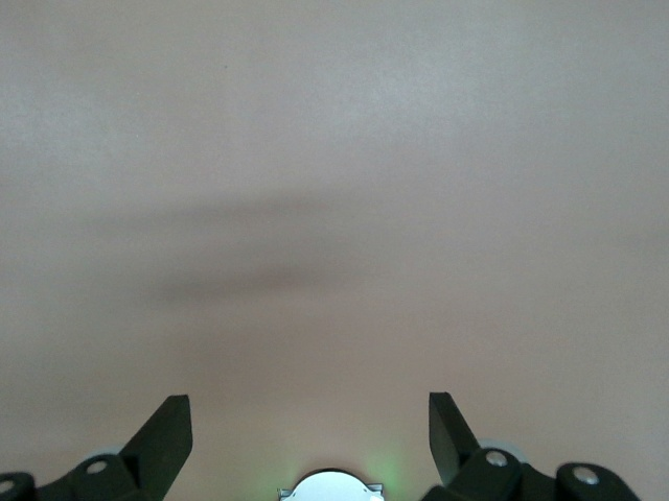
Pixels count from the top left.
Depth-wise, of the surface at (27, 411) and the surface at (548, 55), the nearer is the surface at (548, 55).
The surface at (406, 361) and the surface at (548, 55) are 48.5 centimetres apart.
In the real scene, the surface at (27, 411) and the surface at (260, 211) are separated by 54.8 centimetres, point to point.
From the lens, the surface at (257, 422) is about 69.3 centimetres away.
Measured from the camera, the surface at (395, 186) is 57.9 centimetres away.
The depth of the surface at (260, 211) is 59.0 centimetres.
